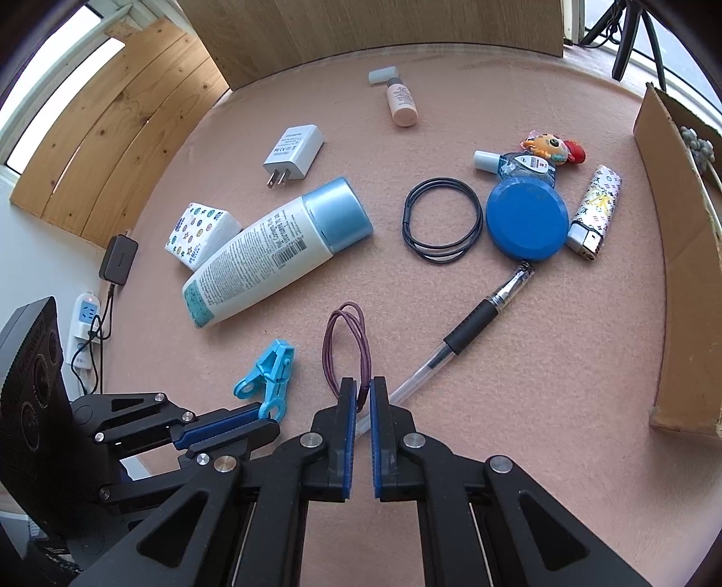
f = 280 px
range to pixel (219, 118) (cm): 32.8
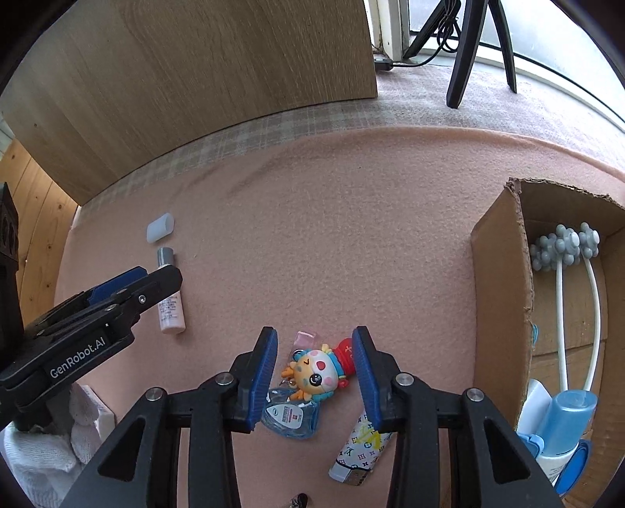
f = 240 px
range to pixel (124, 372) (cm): 17.2
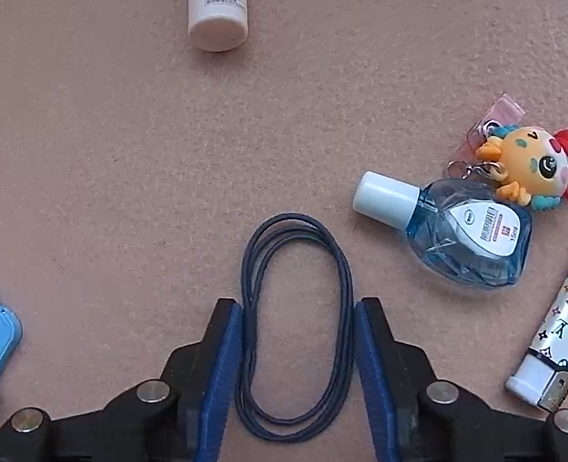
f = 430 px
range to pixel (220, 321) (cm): 10.7
